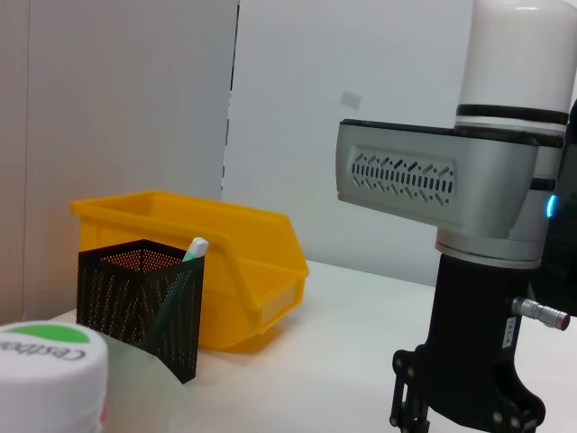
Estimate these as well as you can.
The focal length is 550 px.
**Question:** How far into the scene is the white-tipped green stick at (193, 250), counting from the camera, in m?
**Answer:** 0.444

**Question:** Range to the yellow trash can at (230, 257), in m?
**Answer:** 0.492

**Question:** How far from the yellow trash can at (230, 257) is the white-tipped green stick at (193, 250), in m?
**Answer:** 0.055

